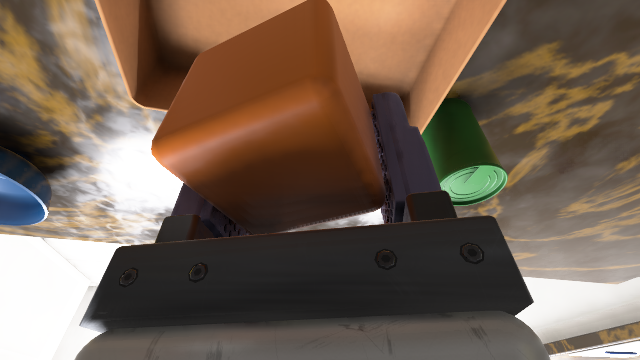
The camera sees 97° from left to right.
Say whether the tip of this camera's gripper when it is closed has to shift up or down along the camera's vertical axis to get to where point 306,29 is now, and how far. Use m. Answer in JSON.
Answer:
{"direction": "up", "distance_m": 0.018}

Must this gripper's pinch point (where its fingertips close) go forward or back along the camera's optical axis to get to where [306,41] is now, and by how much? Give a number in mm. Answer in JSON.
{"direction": "back", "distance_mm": 64}

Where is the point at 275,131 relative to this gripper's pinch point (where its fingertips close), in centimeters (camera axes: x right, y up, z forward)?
(-0.6, -0.9, -6.8)

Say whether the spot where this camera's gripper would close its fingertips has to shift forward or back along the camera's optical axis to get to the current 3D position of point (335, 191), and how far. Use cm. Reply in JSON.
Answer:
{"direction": "back", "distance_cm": 5.1}

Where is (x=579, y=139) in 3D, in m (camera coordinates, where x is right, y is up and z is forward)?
(0.295, 0.046, 0.325)

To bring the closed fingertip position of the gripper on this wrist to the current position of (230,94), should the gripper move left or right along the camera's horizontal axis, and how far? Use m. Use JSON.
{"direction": "left", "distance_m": 0.017}

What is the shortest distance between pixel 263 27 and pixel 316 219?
6.0 centimetres

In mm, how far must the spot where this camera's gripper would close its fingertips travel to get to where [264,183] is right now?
59

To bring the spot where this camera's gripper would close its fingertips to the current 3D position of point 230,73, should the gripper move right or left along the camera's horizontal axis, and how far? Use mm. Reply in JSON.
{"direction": "left", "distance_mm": 19}

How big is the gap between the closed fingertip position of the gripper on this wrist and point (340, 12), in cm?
14.2

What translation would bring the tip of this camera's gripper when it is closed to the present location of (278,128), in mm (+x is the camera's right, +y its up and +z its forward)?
(-5, -8, -69)

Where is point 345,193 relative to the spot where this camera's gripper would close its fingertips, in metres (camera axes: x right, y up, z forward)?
(0.011, -0.023, -0.051)

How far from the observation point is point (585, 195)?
40.9 cm

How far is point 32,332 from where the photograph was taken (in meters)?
2.288

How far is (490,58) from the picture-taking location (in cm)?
25.1

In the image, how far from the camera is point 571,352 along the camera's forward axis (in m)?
1.150

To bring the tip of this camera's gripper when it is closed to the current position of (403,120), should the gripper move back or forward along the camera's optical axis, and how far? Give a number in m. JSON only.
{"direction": "back", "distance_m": 0.030}

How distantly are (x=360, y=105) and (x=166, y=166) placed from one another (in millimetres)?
55

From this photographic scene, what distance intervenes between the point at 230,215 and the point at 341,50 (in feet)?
0.189

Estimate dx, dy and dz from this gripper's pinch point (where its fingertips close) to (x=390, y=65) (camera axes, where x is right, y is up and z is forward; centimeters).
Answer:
(6.6, 8.1, 12.2)
